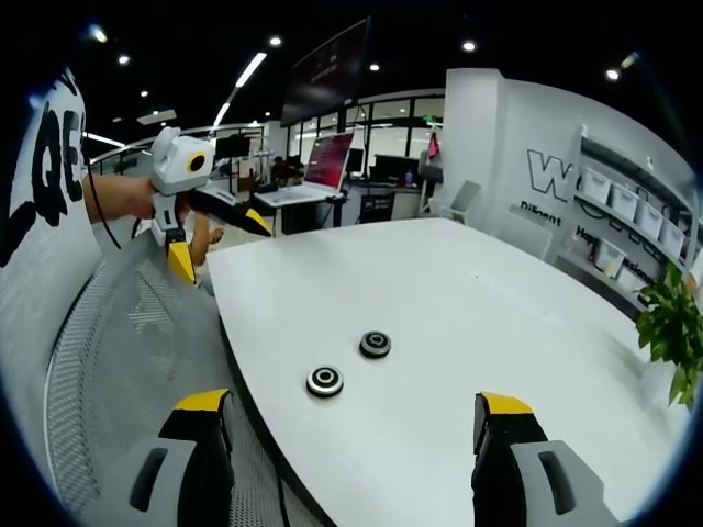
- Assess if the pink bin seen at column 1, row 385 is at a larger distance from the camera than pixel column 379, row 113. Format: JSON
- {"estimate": null}
- Locate the red-lit screen with one point. Format: JSON
- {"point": [331, 159]}
